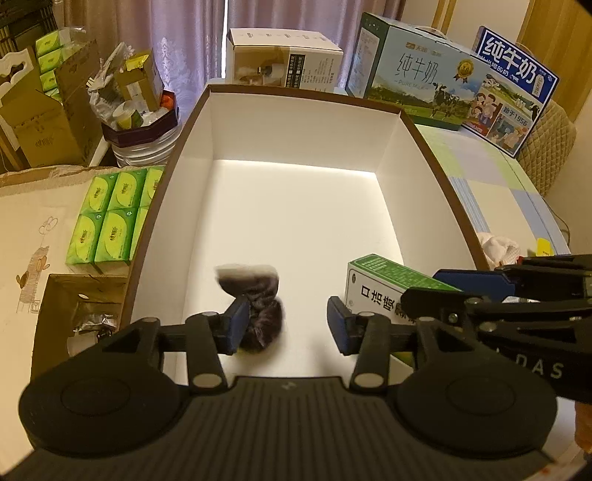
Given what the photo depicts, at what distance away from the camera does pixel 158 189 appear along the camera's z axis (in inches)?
7.10

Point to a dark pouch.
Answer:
(258, 307)

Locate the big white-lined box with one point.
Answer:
[192,155]

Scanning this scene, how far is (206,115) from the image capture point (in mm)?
284

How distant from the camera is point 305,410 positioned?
0.05 m

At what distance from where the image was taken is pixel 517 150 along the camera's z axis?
1.694 ft

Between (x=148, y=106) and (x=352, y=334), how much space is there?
0.97 meters

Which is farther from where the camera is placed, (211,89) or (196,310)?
(211,89)

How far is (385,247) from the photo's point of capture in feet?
1.04

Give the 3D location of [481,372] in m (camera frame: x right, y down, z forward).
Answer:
(0.050, 0.036, 0.052)

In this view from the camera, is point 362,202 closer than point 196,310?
No

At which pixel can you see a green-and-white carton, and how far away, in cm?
(384,284), 17.0 cm

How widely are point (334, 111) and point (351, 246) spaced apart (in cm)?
16.5

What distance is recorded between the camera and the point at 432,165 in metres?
0.25

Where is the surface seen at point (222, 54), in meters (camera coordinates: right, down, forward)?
(-0.336, -0.905, 1.146)

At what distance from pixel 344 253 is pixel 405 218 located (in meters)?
0.09

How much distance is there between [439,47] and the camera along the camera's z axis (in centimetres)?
36.9

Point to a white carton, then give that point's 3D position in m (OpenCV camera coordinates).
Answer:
(281,58), at (-0.013, -0.277, 0.371)

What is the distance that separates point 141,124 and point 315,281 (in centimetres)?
83.9

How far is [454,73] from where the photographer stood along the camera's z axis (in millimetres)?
413

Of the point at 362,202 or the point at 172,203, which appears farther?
the point at 362,202
